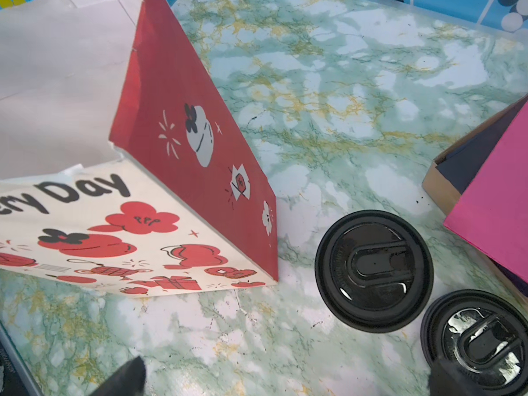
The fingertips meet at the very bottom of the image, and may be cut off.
Input: Which direction along each gripper axis, and how far, to get the fingertips on the gift bag at column 73, row 85, in centimetres? Reply in plain English.
Output: Looks like 14.9 centimetres to the left, 6.7 centimetres up and 16.3 centimetres forward.
Input: what sideways move puts the gripper in line with the black lid at column 373, row 269, in centimetres? Tell me briefly.
Output: Just about 6.7 centimetres to the right.
Input: tcp to the black lid at column 373, row 269 along the approach axis, how far
Use centimetres. Tell me briefly.
Output: Still 11.2 centimetres.
